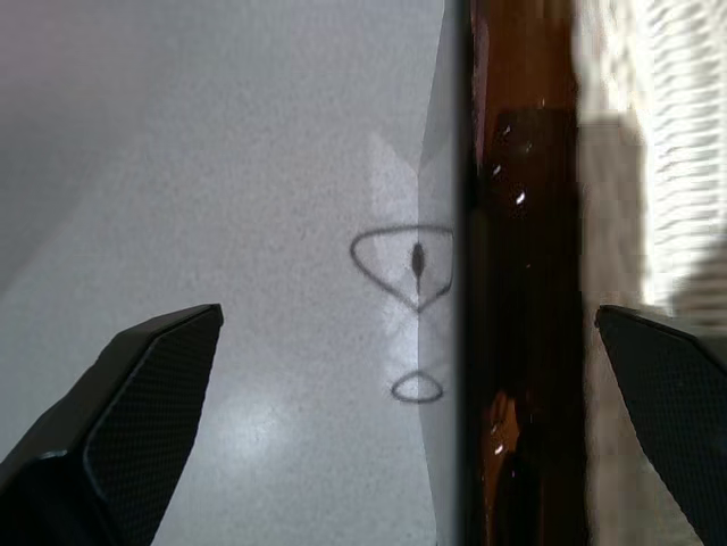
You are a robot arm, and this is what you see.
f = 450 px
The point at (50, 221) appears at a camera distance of 0.669 meters.
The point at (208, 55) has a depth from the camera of 0.598 meters.
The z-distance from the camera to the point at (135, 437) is 0.073 meters.
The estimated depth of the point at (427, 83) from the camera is 0.507 meters.
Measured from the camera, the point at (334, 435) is 0.551 meters away.
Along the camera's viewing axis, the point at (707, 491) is 0.074 meters out.
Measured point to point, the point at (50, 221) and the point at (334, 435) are 0.532 meters apart.
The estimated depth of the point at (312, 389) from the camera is 0.558 meters.
